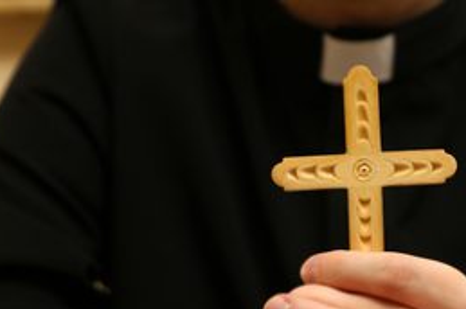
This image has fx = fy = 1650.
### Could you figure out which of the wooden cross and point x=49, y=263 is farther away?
Point x=49, y=263.

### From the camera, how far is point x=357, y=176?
653 millimeters.

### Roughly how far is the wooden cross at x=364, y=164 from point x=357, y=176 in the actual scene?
6 millimeters.

